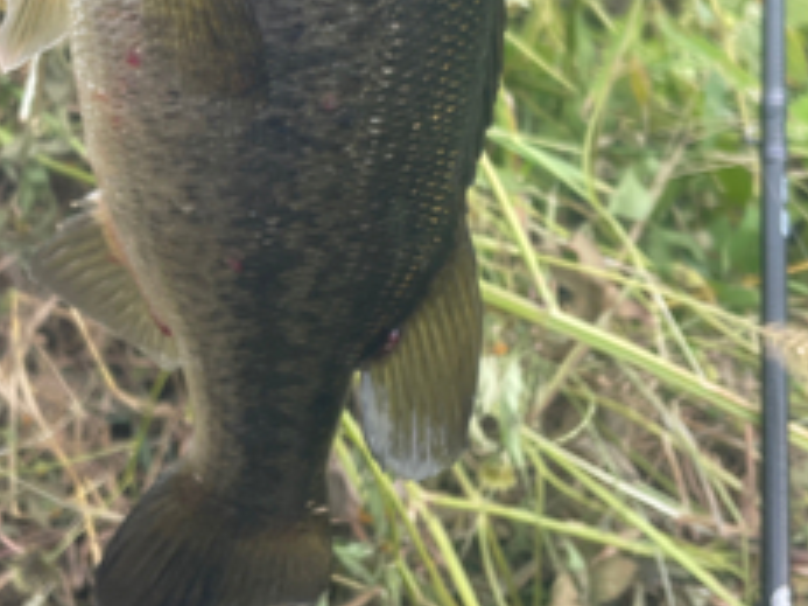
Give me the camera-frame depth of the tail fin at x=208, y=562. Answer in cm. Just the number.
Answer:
33.0
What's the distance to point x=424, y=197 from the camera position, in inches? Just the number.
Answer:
11.6
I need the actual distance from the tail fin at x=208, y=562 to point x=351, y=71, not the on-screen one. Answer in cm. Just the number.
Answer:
13.7
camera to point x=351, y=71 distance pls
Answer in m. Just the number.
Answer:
0.273
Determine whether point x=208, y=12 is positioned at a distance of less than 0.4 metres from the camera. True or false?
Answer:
True.
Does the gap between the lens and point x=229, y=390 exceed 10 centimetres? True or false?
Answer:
True.
